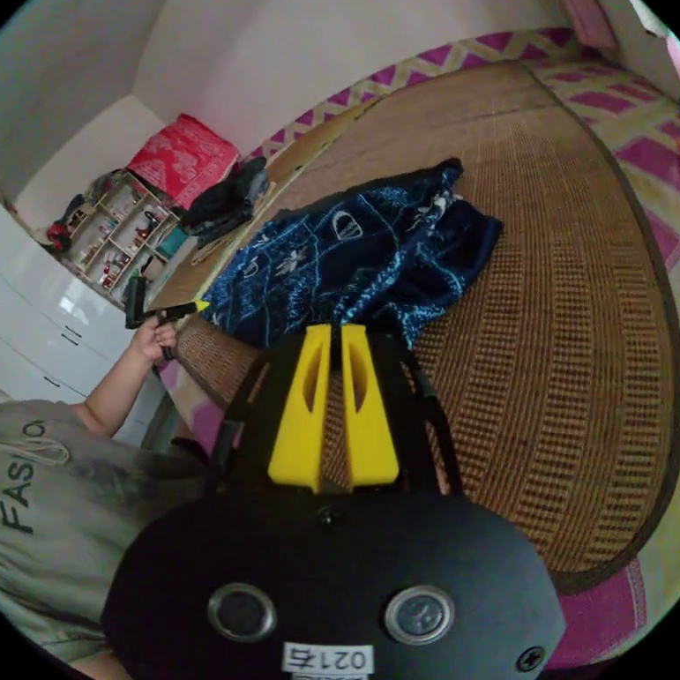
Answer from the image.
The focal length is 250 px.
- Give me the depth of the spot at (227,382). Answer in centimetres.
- 43.7 cm or so.
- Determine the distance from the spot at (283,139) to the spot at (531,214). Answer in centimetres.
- roughly 309.6 cm
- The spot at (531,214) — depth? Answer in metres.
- Roughly 0.273 m.
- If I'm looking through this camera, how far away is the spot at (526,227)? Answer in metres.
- The spot at (526,227) sits about 0.270 m away.
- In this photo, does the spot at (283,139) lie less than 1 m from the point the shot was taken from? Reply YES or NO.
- NO
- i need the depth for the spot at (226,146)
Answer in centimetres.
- About 251.9 cm from the camera.
